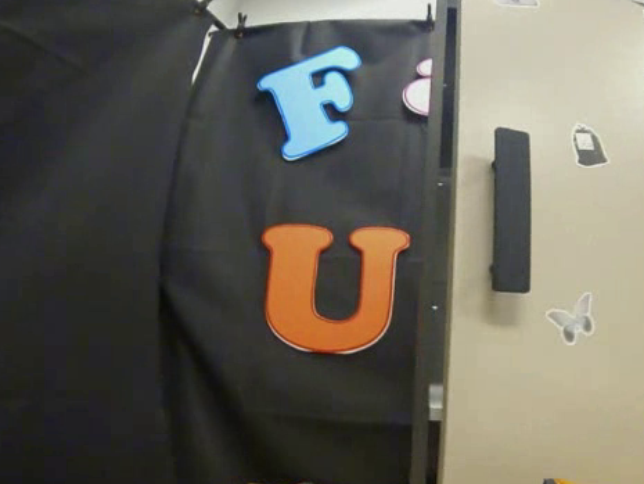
The point at (427, 477) or the point at (112, 315), which one's closer? Return JSON.
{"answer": "point at (427, 477)"}
Depth to the point at (187, 271), please. [centimetres] Return JSON.
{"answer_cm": 94.9}
Point to a handle. Return JSON.
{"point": [510, 211]}
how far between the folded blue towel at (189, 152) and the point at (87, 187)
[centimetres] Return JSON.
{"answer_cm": null}
Estimate the distance that separates the cabinet at (580, 316) and the point at (269, 121). [centimetres] Return JSON.
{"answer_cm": 89.4}
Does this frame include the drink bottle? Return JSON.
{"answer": false}
